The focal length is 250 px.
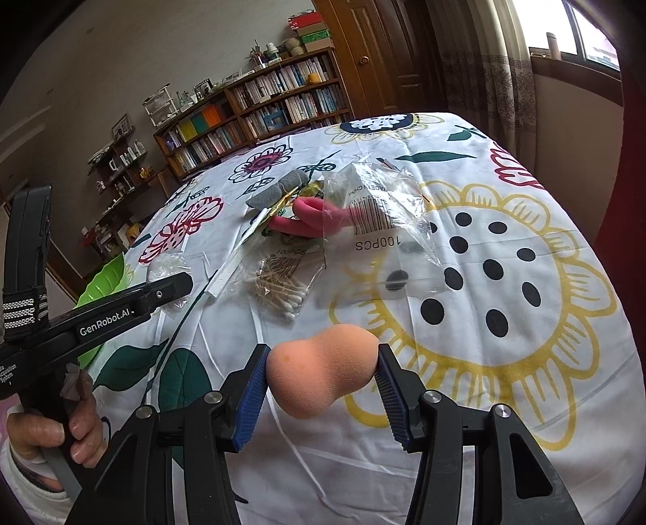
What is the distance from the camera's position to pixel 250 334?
0.192 metres

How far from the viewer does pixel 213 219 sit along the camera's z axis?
1.163 ft

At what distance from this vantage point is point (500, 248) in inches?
6.59

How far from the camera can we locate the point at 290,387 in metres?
0.094

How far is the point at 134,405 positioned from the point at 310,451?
19.2 cm

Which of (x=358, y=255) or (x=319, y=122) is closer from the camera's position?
(x=358, y=255)

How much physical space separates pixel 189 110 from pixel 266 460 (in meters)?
2.249

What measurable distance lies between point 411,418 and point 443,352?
84 millimetres

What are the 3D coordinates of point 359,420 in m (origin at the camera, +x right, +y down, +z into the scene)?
(0.020, 0.079, 0.129)

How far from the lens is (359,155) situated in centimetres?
34.3

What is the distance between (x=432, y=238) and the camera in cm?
19.2

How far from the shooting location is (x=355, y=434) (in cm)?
12.4

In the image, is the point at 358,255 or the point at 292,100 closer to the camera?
the point at 358,255

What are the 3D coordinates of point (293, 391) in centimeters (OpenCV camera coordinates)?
(-1.3, 4.3, 9.4)

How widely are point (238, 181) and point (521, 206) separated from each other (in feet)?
1.500

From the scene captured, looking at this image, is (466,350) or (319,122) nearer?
(466,350)

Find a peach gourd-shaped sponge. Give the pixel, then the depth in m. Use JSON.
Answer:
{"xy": [319, 374], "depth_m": 0.098}

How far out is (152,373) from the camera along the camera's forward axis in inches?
7.64
